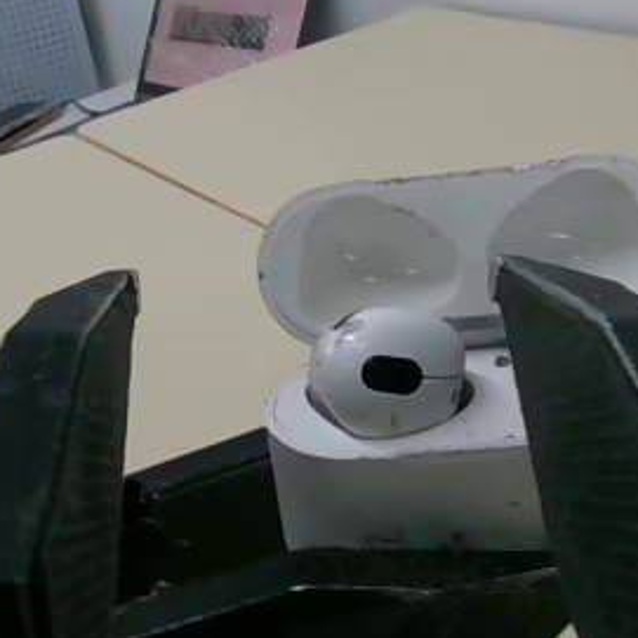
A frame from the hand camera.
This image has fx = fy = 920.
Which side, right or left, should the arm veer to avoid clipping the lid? left
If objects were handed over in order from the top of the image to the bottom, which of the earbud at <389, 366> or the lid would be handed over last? the earbud
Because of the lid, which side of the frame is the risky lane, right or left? right
